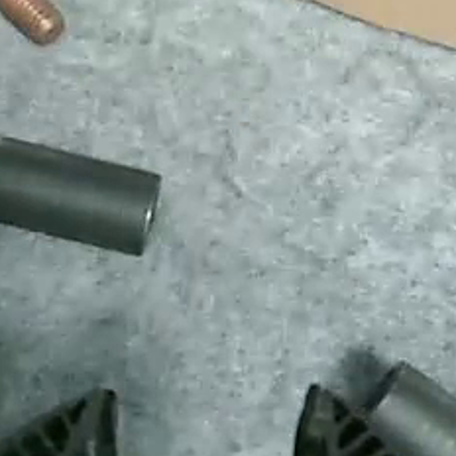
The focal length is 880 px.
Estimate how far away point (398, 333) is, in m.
0.188
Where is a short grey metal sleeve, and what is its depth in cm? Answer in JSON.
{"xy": [44, 189], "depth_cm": 17.7}
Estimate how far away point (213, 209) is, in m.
0.196
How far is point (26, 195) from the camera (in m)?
0.176
